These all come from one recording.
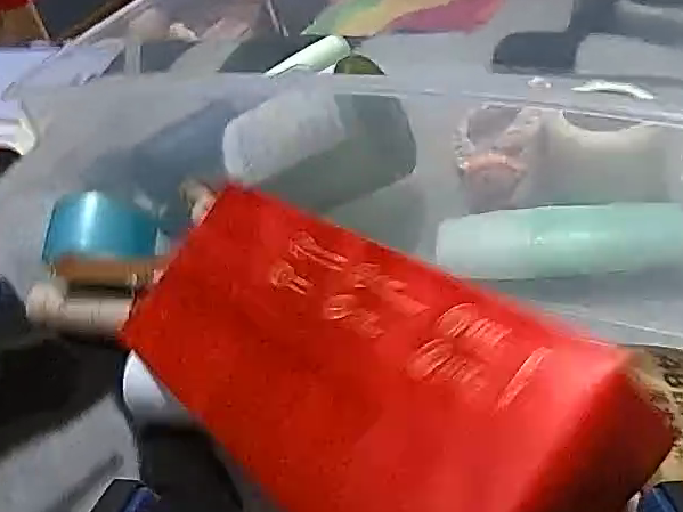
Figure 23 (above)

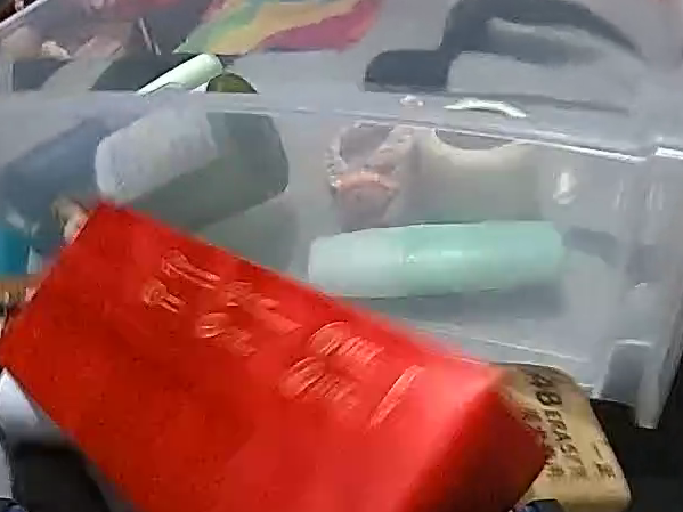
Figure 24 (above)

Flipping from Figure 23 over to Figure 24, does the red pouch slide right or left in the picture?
Left

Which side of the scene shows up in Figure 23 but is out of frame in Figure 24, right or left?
Left

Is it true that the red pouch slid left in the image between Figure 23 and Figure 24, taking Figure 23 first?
Yes

